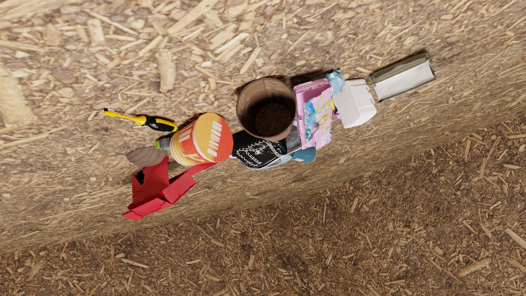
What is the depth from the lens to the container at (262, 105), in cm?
88.5
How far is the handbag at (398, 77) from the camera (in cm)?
96.6
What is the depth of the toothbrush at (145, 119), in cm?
83.5
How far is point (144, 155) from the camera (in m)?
1.084
